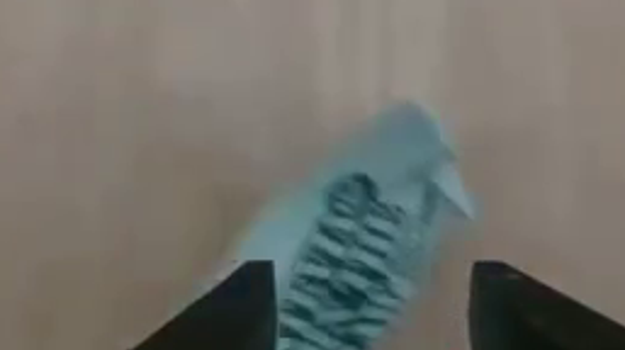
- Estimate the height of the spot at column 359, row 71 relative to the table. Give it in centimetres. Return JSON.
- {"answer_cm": 0.0}
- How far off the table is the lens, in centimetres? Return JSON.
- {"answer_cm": 12.3}
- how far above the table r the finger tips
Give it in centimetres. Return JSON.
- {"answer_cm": 1.6}
